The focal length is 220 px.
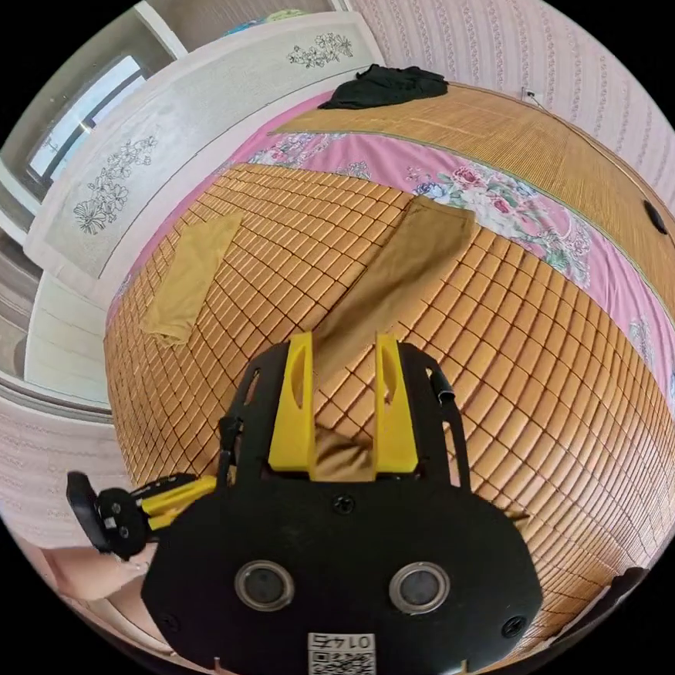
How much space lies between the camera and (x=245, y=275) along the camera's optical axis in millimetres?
329

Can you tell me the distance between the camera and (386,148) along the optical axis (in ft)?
1.11

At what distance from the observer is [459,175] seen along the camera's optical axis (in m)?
0.26

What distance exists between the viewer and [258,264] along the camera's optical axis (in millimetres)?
328

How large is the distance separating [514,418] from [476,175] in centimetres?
36.9

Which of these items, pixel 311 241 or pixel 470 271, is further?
pixel 311 241

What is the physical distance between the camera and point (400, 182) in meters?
0.29

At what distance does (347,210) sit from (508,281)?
252mm

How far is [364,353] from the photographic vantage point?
232 mm

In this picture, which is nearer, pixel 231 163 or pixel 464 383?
pixel 464 383

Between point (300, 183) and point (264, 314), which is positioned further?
point (300, 183)

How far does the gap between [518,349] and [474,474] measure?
0.437 ft

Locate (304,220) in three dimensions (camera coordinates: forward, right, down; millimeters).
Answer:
(328, -57, -195)

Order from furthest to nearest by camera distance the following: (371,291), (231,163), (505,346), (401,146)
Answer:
1. (231,163)
2. (401,146)
3. (371,291)
4. (505,346)

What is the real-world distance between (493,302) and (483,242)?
0.09 m

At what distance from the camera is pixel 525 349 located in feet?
0.57

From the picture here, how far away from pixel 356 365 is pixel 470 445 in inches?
5.70

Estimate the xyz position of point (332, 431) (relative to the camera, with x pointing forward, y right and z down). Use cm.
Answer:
(21.7, -0.6, 9.9)

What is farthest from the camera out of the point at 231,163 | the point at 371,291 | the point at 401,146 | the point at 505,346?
the point at 231,163

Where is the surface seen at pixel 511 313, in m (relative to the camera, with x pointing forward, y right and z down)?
(0.189, 0.189, -0.026)

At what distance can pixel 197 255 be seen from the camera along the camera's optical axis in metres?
0.39

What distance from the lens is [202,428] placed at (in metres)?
0.27

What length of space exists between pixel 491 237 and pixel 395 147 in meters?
0.29
